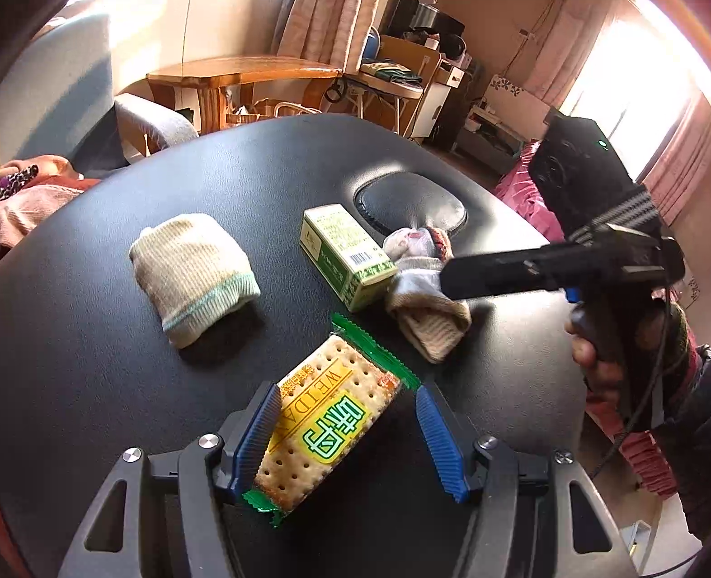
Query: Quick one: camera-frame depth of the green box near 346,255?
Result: Approx. 172 mm
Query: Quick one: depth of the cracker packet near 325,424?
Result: Approx. 115 mm
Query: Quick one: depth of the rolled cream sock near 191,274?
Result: Approx. 130 mm
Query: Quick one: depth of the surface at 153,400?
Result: Approx. 114 mm
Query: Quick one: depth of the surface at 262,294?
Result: Approx. 176 mm
